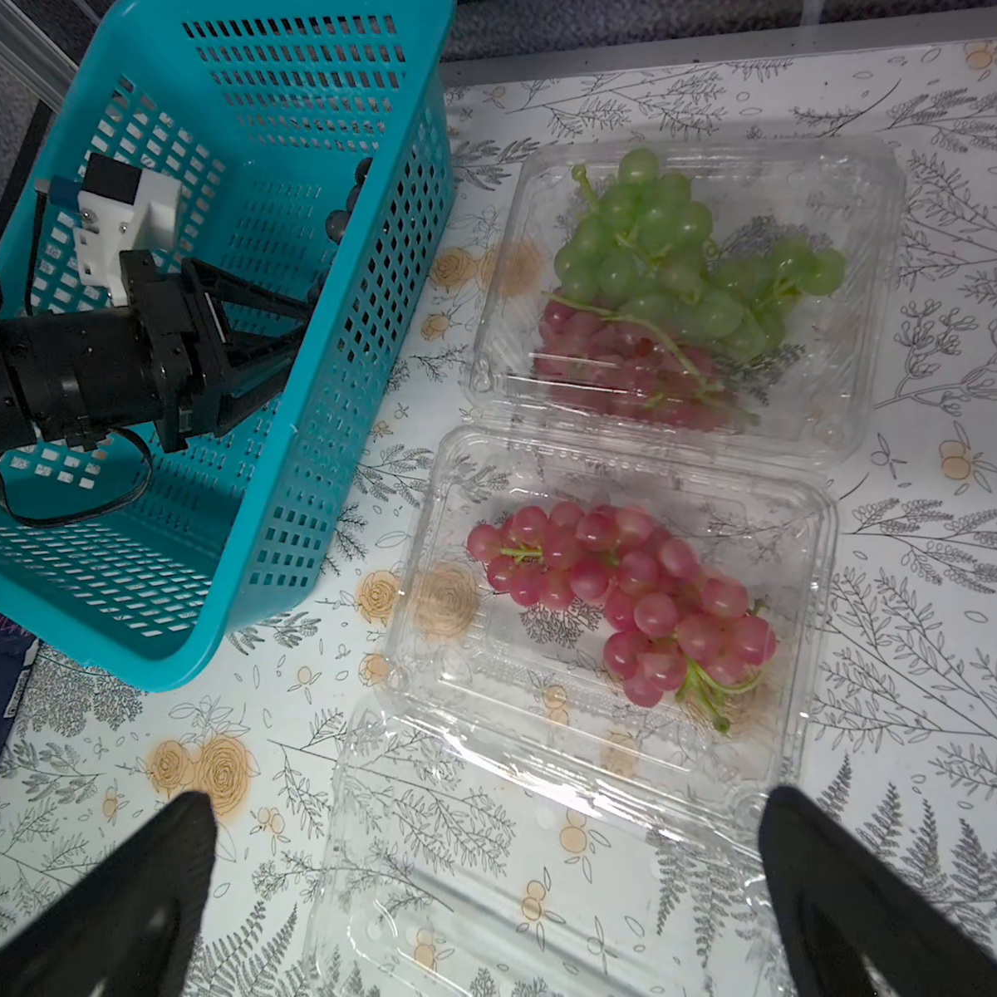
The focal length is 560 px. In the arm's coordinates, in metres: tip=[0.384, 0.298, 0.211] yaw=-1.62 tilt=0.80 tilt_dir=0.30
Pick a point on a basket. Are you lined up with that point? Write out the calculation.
Basket: at (253, 101)
Where the gripper would land if it went straight down: (613, 725)
Offset right in the picture ≈ -0.215 m
Offset up in the picture ≈ 0.372 m
Picture right, in the arm's axes = (cos(yaw), sin(yaw)) = (cos(-1.62), sin(-1.62)) = (-0.049, -0.999)
Picture up, in the arm's axes = (-sin(yaw), cos(yaw)) = (0.999, -0.049)
Move = offset right × picture right + offset up × picture up = -0.215 × (-0.049, -0.999) + 0.372 × (0.999, -0.049) = (0.382, 0.197) m
Target = tip + move = (0.384, 0.298) + (0.382, 0.197) = (0.766, 0.495) m
Length of the move = √(0.382² + 0.197²) = 0.430 m
Lined up (within 0.02 m)? 0.430 ≥ 0.02, so no
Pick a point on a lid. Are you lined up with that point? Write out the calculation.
Lid: at (719, 347)
Where the gripper would land if it went straight down: (613, 725)
Offset right in the picture ≈ 0.061 m
Offset up in the picture ≈ 0.158 m
Picture right, in the arm's axes = (cos(yaw), sin(yaw)) = (cos(-1.62), sin(-1.62)) = (-0.049, -0.999)
Picture up, in the arm's axes = (-sin(yaw), cos(yaw)) = (0.999, -0.049)
Move = offset right × picture right + offset up × picture up = 0.061 × (-0.049, -0.999) + 0.158 × (0.999, -0.049) = (0.155, -0.069) m
Target = tip + move = (0.384, 0.298) + (0.155, -0.069) = (0.539, 0.229) m
Length of the move = √(0.155² + (-0.069)²) = 0.170 m
Lined up (within 0.02 m)? 0.170 ≥ 0.02, so no
